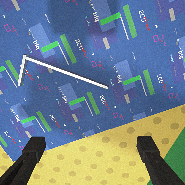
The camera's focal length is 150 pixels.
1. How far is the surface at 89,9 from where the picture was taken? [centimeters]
~11.1 cm
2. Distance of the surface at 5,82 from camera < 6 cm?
nope
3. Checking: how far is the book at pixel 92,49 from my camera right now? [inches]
~4.7 in
